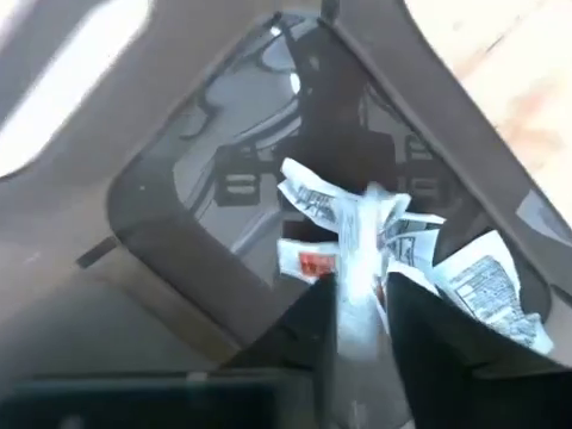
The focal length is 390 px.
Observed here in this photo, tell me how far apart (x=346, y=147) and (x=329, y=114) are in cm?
1.3

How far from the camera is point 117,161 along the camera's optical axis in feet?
0.509

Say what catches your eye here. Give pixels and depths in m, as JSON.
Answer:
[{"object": "pale packet", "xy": [358, 257], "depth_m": 0.124}]

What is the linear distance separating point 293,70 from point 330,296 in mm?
86

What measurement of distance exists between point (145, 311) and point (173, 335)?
0.016 metres

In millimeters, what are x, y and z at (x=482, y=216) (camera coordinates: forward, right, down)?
(148, 79, 1)

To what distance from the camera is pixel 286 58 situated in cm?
13.7

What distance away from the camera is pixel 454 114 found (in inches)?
5.43

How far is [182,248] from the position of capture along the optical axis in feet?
0.541

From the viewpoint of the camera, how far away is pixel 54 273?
6.82 inches

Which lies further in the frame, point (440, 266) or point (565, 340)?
point (565, 340)

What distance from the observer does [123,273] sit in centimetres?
16.9

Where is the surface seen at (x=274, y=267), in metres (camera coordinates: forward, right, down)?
(0.164, -0.004, 0.022)

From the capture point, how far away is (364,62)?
0.135 meters

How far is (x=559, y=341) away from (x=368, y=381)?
3.55 inches

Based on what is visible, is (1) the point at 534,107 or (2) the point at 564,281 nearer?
(1) the point at 534,107

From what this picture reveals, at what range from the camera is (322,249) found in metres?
0.147
